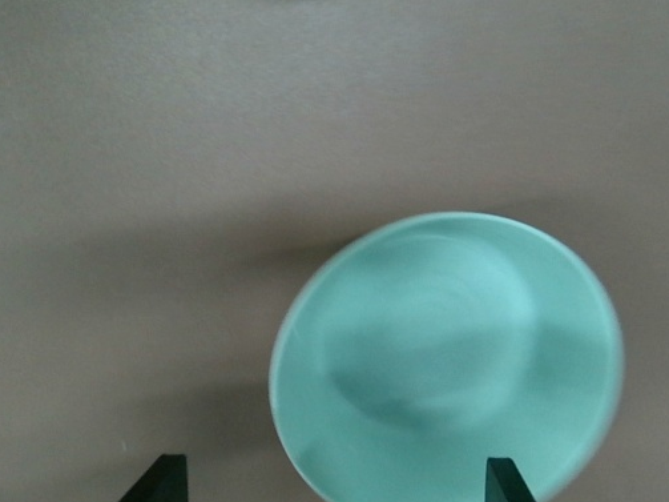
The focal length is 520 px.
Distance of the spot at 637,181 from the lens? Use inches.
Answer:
8.0 inches
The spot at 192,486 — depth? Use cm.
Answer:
22.9 centimetres
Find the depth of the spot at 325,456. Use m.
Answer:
0.213 metres
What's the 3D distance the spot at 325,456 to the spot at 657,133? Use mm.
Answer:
189 millimetres
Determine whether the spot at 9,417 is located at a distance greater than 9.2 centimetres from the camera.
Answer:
yes
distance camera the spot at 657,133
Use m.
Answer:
0.198 metres
